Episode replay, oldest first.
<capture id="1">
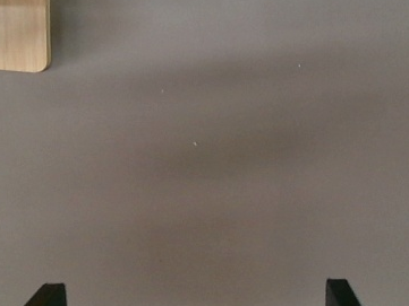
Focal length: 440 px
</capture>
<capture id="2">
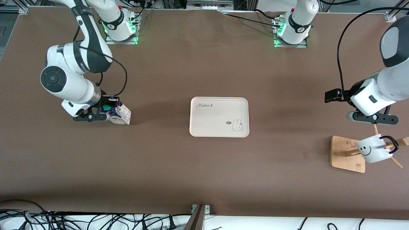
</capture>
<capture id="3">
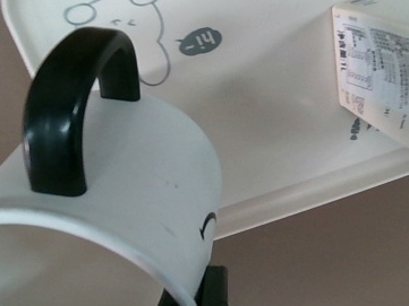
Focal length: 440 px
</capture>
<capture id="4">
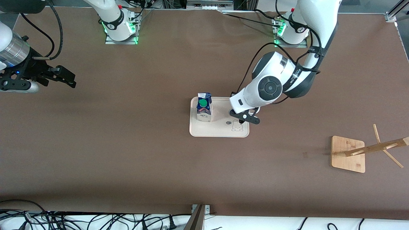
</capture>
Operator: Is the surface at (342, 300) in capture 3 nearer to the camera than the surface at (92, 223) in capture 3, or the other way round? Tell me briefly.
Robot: It looks like the surface at (92, 223) in capture 3 is nearer.
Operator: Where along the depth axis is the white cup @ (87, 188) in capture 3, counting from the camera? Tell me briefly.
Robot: 121 mm or so.
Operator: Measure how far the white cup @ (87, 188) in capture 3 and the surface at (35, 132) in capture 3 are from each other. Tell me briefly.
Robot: roughly 22 mm
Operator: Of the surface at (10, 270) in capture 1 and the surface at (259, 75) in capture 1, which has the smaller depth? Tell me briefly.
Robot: Pretty sure it's the surface at (259, 75) in capture 1.
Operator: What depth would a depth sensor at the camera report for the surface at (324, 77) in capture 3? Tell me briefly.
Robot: I'd estimate 299 mm.
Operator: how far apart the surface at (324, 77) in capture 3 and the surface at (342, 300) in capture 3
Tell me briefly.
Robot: About 204 mm, straight-line.
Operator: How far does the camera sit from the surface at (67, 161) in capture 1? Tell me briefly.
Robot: Roughly 522 mm from the viewpoint.
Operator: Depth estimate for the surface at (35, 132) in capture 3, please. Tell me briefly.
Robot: Maybe 108 mm.
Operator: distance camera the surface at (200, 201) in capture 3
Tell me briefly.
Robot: Depth: 150 mm.
